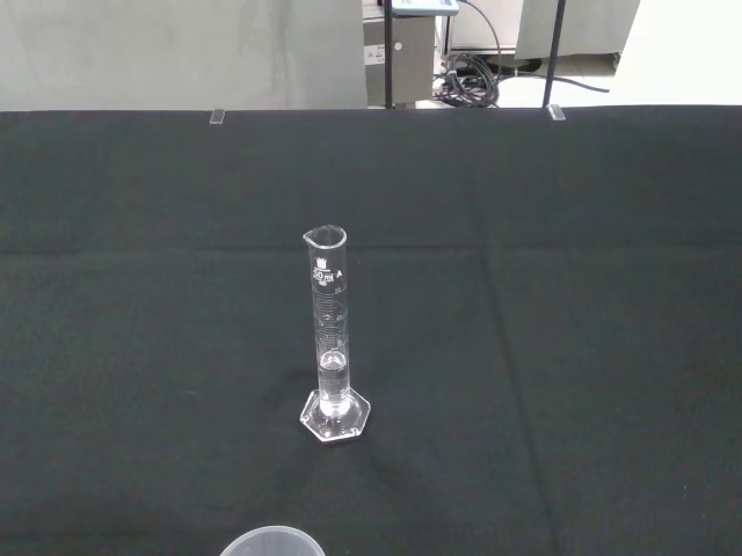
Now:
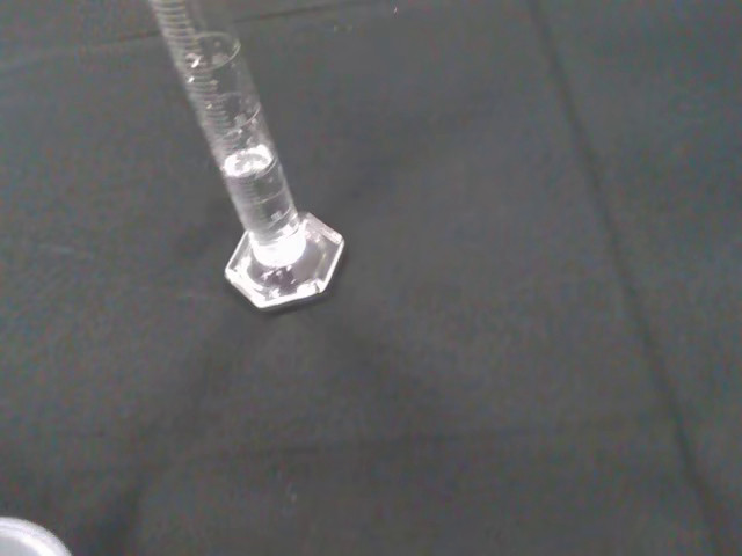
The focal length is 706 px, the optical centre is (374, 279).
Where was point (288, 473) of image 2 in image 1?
[341, 538]
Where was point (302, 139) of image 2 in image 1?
hidden
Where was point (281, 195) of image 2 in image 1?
[346, 379]
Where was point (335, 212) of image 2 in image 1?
[364, 386]
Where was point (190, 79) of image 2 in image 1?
[321, 322]
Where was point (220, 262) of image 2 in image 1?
[294, 411]
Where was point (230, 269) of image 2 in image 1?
[302, 416]
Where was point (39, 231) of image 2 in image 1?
[175, 378]
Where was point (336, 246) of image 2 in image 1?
[367, 408]
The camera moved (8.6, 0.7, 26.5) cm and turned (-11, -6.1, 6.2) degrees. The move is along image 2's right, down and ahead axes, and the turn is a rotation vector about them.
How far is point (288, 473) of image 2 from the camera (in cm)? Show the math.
Match in image 1: (341, 538)
Lens distortion: small
Corrected for the turn = (341, 538) rotated by (11, 6.1, -6.2) degrees = (436, 391)
Shift in x = 436 − 288 = 148 px
Pixels from centre = 436 − 374 = 62 px
Depth = (focal length × move right − pixels from centre × move ahead) ÷ shift = (706 × 8.6 − 62 × 26.5) ÷ 148 = (6071.6 − 1643) ÷ 148 = 4428.6 ÷ 148 = 29.9 cm
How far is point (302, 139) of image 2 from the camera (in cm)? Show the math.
Match in image 1: hidden, so can't triangulate
Depth ≈ 43.3 cm
